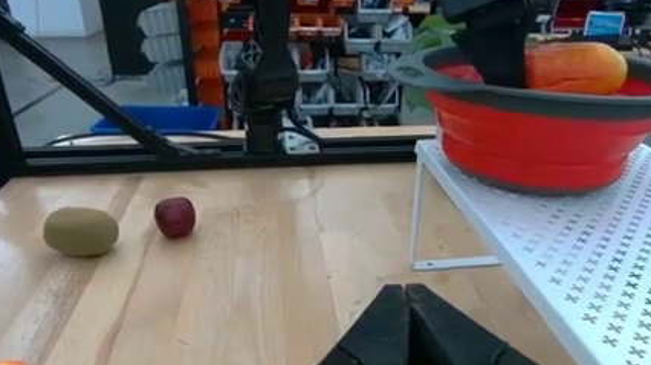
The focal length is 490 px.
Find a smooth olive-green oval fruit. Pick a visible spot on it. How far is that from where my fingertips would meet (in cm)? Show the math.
Where the fingertips would meet: pixel (400, 303), depth ≈ 10.9 cm
Smooth olive-green oval fruit: pixel (81, 231), depth ≈ 50.2 cm
Forward = object depth − fingertip depth = 50.2 − 10.9 = 39.3 cm
Right of the fingertips ≈ -28.9 cm
Down from the fingertips ≈ -0.6 cm
Total distance = √(forward² + right² + down²) = √(39.3² + (-28.9)² + (-0.6)²) = 48.8 cm
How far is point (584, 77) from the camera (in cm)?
32.9
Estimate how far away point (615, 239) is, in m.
0.30
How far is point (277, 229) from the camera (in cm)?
58.7
